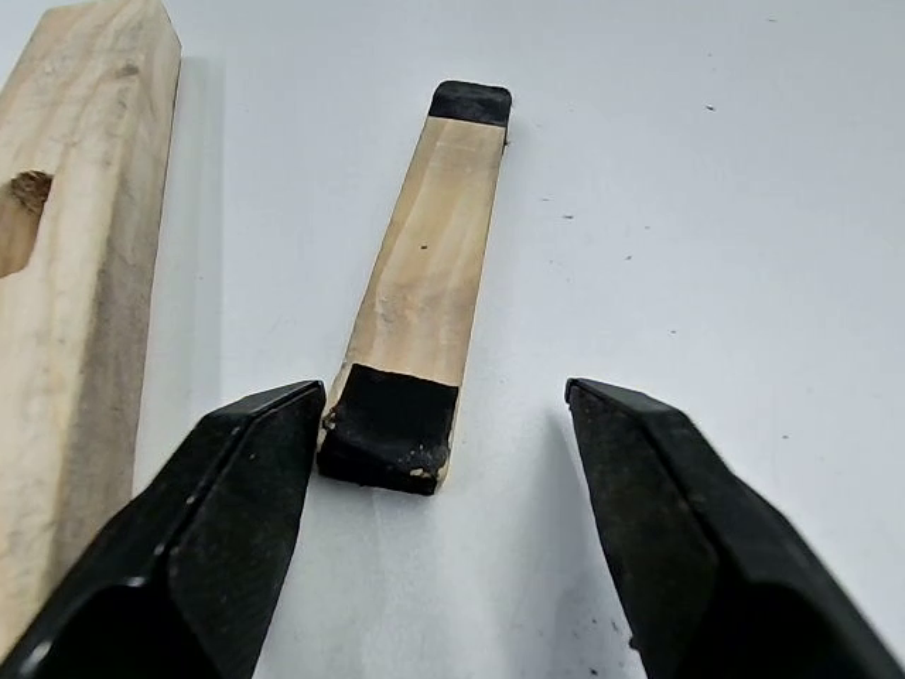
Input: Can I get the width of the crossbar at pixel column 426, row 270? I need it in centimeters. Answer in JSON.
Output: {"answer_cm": 2.7}
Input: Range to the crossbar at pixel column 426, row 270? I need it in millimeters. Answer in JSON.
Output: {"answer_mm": 109}
